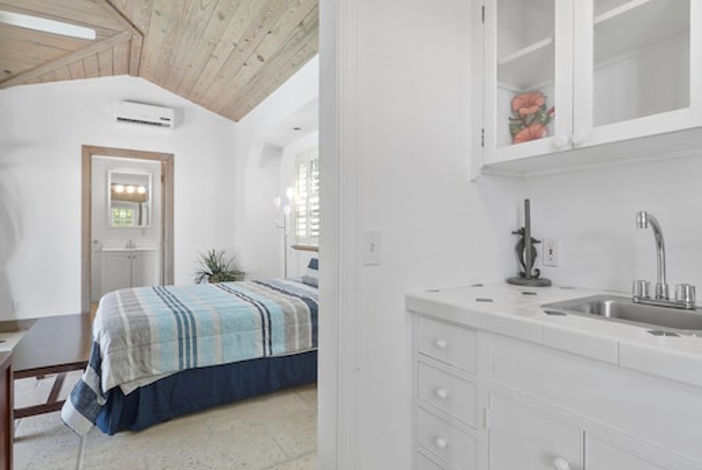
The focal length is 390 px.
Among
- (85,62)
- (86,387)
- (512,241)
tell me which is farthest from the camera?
(85,62)

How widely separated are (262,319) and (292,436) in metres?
0.83

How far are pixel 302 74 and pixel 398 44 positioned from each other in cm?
283

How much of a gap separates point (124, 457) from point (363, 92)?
2.24 metres

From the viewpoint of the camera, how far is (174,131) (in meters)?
5.55

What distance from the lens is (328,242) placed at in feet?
4.41

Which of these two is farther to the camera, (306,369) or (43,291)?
(43,291)

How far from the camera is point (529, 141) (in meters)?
1.42

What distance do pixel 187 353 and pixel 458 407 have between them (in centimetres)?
191

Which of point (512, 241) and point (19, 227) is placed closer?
point (512, 241)

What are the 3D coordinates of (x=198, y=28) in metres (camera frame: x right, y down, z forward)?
(-1.32, -1.81, 3.54)

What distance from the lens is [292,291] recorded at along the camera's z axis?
11.3ft

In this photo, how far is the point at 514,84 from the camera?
4.94ft

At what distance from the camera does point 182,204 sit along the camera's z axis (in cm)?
557

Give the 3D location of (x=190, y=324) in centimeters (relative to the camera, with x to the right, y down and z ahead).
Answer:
(-105, 59, 259)

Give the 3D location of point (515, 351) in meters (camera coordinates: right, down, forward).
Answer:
(0.46, 0.33, 1.05)

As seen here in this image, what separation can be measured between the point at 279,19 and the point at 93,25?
1920 millimetres

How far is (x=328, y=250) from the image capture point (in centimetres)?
134

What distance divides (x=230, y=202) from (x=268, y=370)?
142 inches

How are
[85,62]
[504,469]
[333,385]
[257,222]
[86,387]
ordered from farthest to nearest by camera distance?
[257,222], [85,62], [86,387], [333,385], [504,469]

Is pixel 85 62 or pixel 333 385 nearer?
pixel 333 385

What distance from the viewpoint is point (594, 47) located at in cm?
124

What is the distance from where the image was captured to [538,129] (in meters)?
1.40
